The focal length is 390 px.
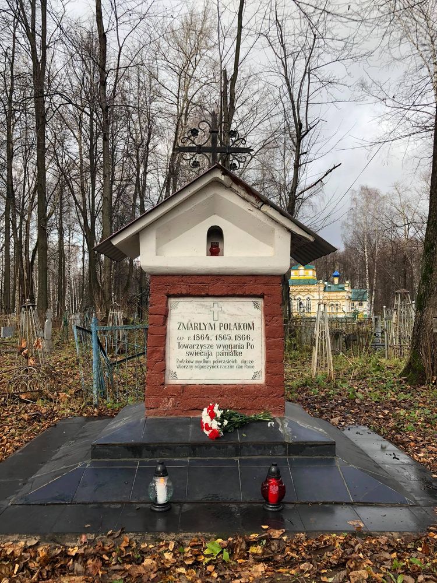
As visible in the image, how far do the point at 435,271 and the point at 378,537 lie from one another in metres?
6.81

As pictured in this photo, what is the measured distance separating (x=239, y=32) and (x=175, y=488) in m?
14.4

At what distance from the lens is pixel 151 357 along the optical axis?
4992mm

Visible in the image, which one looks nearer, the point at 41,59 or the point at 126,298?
the point at 41,59

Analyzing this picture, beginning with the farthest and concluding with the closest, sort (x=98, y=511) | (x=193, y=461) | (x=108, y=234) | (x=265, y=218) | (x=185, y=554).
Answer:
(x=108, y=234)
(x=265, y=218)
(x=193, y=461)
(x=98, y=511)
(x=185, y=554)

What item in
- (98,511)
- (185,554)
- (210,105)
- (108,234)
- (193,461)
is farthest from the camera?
(210,105)

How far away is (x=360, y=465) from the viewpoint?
4488 millimetres

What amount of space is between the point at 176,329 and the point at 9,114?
1285 centimetres

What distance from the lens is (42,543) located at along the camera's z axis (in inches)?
129

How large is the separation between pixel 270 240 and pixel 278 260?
36 centimetres

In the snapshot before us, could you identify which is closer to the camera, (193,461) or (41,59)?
(193,461)

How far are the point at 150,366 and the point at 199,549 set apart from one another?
2242mm

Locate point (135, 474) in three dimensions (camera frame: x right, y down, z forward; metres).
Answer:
(-0.89, 1.96, 4.17)

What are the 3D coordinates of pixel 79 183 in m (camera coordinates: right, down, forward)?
(-6.92, -5.35, 19.34)

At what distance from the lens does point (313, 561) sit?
3041mm

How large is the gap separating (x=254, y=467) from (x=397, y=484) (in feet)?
5.17

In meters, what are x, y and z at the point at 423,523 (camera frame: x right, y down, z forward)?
(1.87, 2.11, 3.53)

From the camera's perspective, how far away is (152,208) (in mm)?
4957

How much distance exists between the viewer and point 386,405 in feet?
24.8

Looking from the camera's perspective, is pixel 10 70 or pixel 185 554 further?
pixel 10 70

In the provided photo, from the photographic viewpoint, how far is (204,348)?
508cm

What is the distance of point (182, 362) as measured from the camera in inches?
199

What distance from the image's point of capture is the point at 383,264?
37.6 meters
